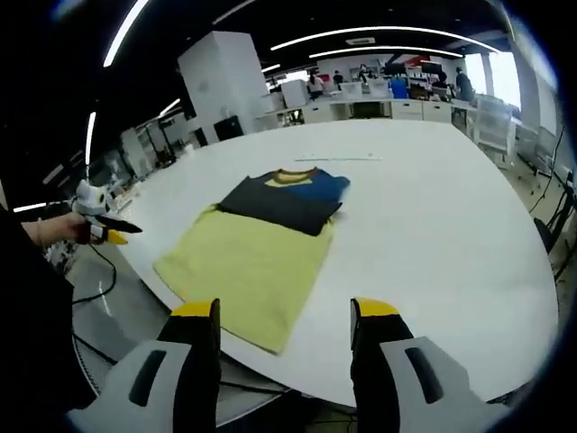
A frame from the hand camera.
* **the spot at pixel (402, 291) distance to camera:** 19.7 centimetres
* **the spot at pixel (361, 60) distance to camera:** 439.8 centimetres
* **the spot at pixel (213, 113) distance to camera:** 284.8 centimetres
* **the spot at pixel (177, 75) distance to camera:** 249.6 centimetres
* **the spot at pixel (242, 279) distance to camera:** 29.1 centimetres
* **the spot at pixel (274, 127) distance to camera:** 326.7 centimetres
